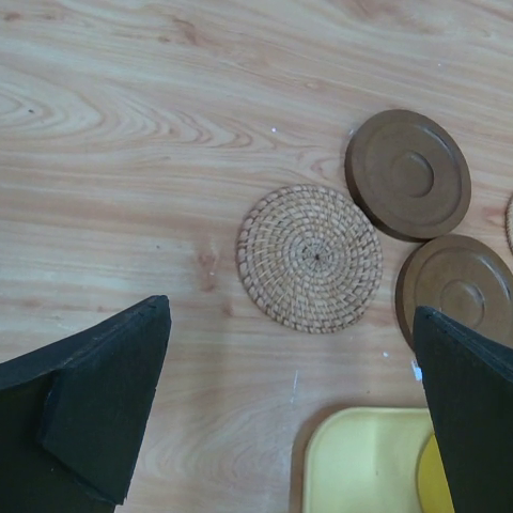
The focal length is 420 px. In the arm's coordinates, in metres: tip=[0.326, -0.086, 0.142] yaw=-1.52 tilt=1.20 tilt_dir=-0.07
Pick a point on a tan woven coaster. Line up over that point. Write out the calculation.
Tan woven coaster: at (310, 259)
Spot straight below the gripper: (231, 346)
Gap right in the image ≈ 0.051 m
Gap up in the image ≈ 0.063 m
Image right, in the arm's axes = (cos(yaw), sin(yaw)) = (cos(-1.52), sin(-1.52)) = (0.051, -0.999)
Image up, in the arm's axes = (-sin(yaw), cos(yaw)) = (0.999, 0.051)
Move = gap right * image right + gap up * image up = 0.051 * (0.051, -0.999) + 0.063 * (0.999, 0.051) = (0.066, -0.048) m
Goal = tip + move = (0.326, -0.086) + (0.066, -0.048) = (0.392, -0.134) m
Length of the move = sqrt(0.066^2 + (-0.048)^2) = 0.082 m
Lined up before moving (within 0.02 m)? 0.082 >= 0.02, so no
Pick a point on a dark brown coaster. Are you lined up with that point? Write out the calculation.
Dark brown coaster: at (407, 176)
Spot straight below the gripper: (231, 346)
Gap right in the image ≈ 0.129 m
Gap up in the image ≈ 0.138 m
Image right, in the arm's axes = (cos(yaw), sin(yaw)) = (cos(-1.52), sin(-1.52)) = (0.051, -0.999)
Image up, in the arm's axes = (-sin(yaw), cos(yaw)) = (0.999, 0.051)
Move = gap right * image right + gap up * image up = 0.129 * (0.051, -0.999) + 0.138 * (0.999, 0.051) = (0.144, -0.122) m
Goal = tip + move = (0.326, -0.086) + (0.144, -0.122) = (0.470, -0.208) m
Length of the move = sqrt(0.144^2 + (-0.122)^2) = 0.189 m
Lined up (within 0.02 m)? 0.189 >= 0.02, so no
